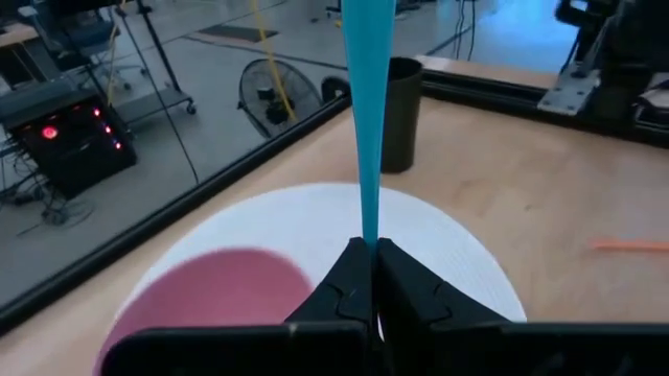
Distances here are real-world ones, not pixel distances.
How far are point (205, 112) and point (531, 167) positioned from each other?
296.9cm

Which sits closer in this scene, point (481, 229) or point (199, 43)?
point (481, 229)

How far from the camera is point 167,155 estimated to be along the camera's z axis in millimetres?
2542

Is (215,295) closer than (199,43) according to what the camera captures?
Yes

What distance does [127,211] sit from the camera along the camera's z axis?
2.09 meters

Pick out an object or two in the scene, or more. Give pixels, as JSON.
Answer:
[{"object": "teal utensil", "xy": [367, 115]}]

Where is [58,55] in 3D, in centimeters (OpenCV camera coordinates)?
(-221.6, -108.7, 266.3)

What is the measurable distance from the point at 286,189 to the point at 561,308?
0.32 metres

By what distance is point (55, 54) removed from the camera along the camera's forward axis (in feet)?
8.70

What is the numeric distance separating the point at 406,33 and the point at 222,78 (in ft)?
6.71

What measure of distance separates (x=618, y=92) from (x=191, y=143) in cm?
260.0

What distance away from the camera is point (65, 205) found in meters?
2.24

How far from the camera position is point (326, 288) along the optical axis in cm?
7.2

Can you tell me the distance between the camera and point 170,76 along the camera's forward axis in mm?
3312

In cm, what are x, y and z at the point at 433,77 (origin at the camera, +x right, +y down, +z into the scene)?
(17.9, -21.3, 62.7)

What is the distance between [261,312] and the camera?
0.27 m

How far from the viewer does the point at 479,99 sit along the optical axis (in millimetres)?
552

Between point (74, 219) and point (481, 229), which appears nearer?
point (481, 229)
